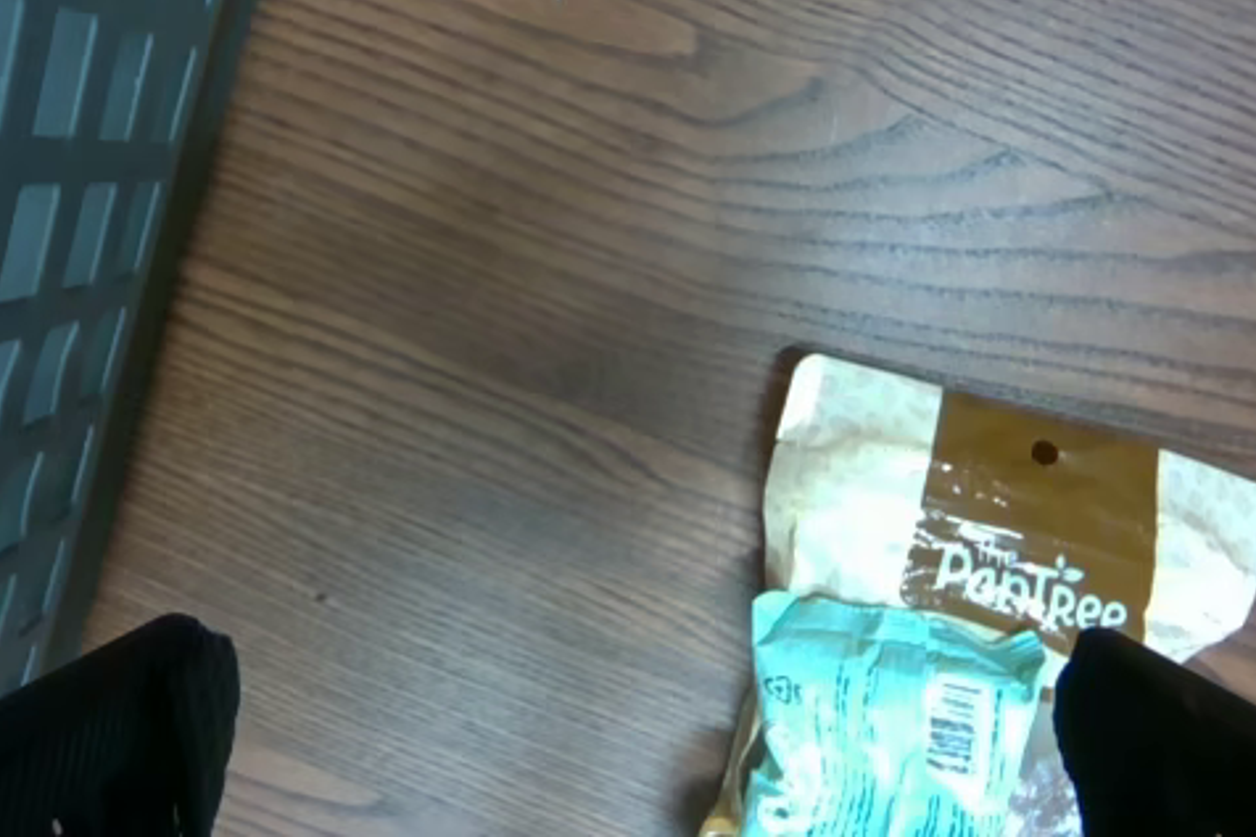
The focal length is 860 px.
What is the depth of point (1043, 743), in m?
0.240
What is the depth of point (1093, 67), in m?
0.251
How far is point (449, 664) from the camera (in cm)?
29.6
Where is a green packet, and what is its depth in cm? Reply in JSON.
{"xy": [898, 695], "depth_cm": 23.6}
